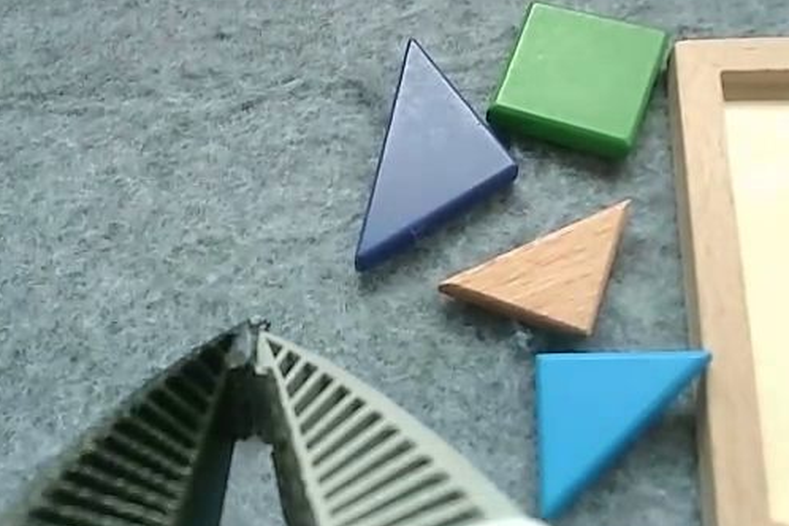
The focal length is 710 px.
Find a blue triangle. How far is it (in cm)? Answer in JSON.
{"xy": [444, 160], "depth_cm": 17.5}
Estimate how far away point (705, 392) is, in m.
0.146
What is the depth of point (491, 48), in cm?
19.4
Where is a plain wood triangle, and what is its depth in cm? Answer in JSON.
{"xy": [550, 282], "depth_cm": 15.9}
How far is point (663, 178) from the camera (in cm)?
17.2
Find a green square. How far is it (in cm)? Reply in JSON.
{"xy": [582, 72], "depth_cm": 17.6}
